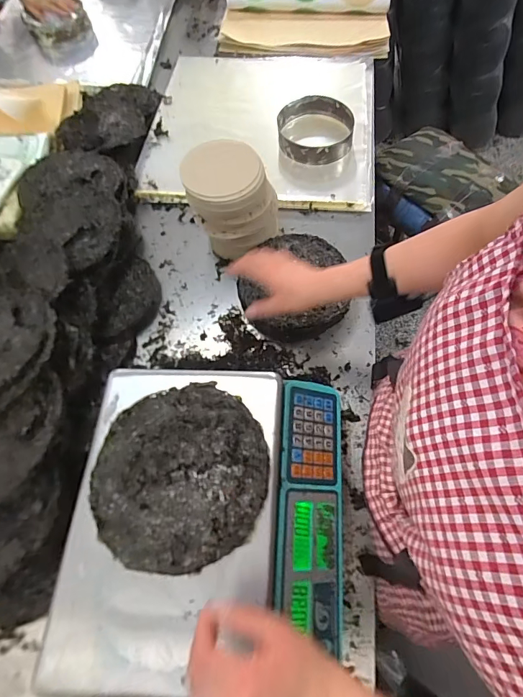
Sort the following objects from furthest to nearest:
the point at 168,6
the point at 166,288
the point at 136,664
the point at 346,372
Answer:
1. the point at 168,6
2. the point at 166,288
3. the point at 346,372
4. the point at 136,664

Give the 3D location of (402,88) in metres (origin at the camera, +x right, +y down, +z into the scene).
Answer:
(0.547, -1.014, 1.373)

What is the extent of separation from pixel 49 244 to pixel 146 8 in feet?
3.355

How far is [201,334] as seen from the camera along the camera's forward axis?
768 millimetres

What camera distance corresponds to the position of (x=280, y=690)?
13.92 inches

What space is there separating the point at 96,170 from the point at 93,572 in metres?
0.753

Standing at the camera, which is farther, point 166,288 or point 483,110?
point 483,110

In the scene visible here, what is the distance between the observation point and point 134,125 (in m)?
0.942

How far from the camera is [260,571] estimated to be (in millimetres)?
488

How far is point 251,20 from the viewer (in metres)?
1.065

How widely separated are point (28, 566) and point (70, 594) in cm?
14.9

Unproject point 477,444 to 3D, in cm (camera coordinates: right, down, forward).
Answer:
(12.2, 5.2, 22.3)

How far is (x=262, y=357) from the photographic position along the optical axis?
73.5cm

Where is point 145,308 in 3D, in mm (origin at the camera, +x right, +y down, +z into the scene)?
(-213, -82, 775)

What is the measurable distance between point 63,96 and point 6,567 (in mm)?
1015

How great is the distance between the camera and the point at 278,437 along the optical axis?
535mm

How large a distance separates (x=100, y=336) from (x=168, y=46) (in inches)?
36.79

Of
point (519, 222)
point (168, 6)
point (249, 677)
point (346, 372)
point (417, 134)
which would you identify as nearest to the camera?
point (519, 222)

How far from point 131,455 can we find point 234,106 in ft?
2.894

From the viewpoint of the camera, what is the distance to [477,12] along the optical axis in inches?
43.03

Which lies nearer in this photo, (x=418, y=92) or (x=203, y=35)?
(x=203, y=35)

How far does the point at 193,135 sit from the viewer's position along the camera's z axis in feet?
3.118
